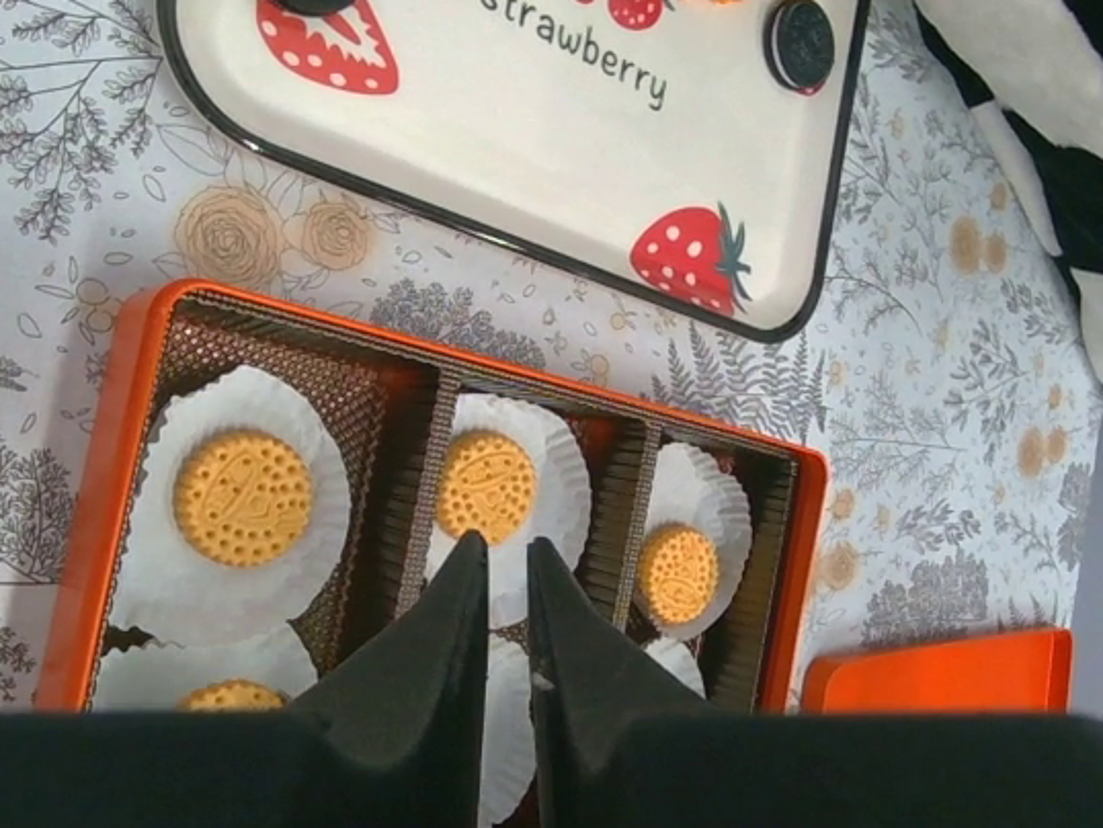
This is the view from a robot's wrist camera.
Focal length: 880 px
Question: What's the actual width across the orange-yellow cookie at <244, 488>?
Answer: Close to 4.8 centimeters.

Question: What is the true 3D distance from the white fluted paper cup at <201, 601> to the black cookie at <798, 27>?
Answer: About 40.7 centimeters apart.

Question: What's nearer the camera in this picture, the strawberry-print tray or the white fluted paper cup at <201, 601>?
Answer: Pretty sure it's the white fluted paper cup.

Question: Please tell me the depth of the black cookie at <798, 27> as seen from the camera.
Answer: Estimated at 46.3 centimeters.

